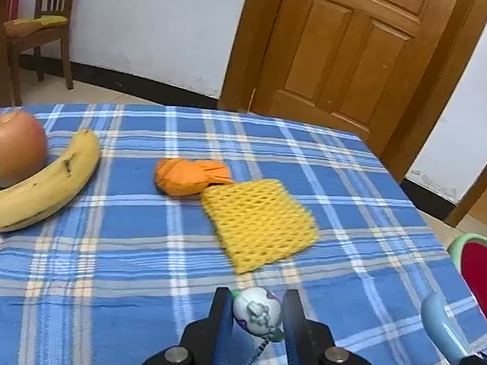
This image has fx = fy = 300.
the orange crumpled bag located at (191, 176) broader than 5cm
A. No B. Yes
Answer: A. No
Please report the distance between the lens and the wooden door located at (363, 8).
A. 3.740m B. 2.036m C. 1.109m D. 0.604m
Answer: C. 1.109m
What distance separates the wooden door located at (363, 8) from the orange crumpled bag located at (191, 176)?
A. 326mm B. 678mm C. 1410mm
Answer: C. 1410mm
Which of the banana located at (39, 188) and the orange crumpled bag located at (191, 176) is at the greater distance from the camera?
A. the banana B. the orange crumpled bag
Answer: B. the orange crumpled bag
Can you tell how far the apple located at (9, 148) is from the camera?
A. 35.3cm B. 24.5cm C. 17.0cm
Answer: C. 17.0cm
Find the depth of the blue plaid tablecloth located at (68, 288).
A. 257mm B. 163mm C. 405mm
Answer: B. 163mm
